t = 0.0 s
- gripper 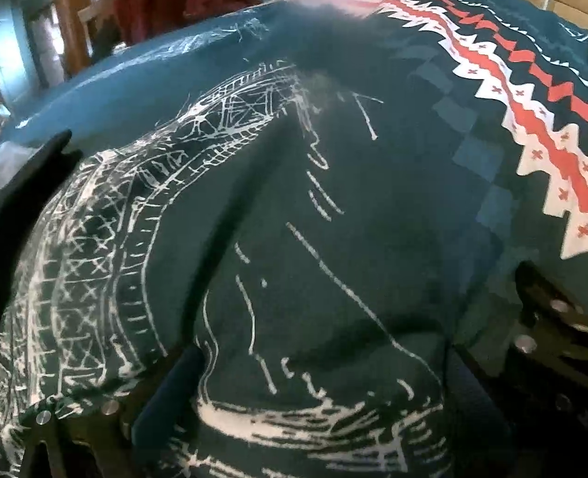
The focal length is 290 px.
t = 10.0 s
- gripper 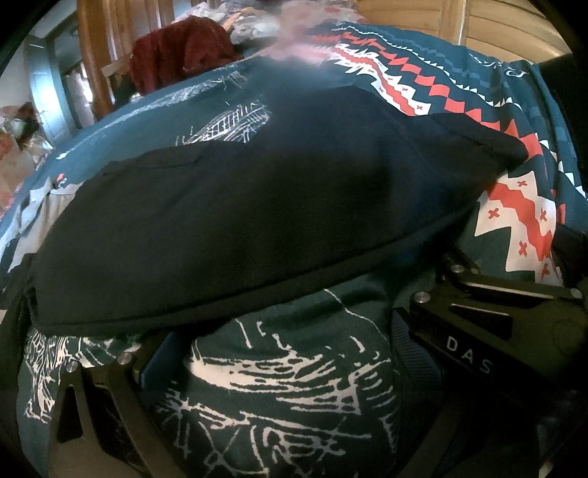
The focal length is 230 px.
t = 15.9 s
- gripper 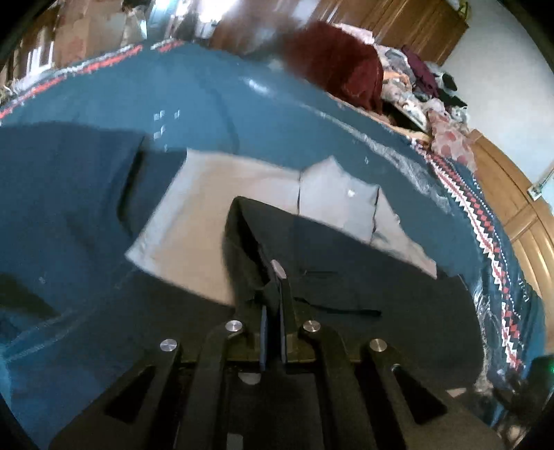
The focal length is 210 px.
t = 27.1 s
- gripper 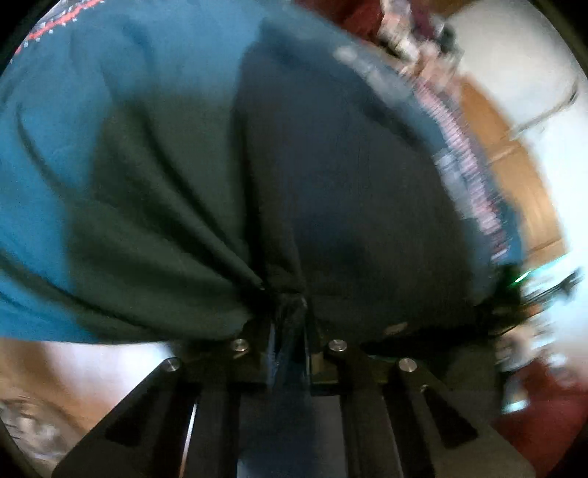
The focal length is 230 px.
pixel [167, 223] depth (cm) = 10.9
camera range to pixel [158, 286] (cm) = 10.5
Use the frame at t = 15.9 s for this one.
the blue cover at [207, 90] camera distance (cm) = 32.3
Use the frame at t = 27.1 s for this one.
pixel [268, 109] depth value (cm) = 15.9
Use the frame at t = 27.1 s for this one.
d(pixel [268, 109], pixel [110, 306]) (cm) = 17.7
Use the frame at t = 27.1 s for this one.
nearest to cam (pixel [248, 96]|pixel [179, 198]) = pixel [179, 198]
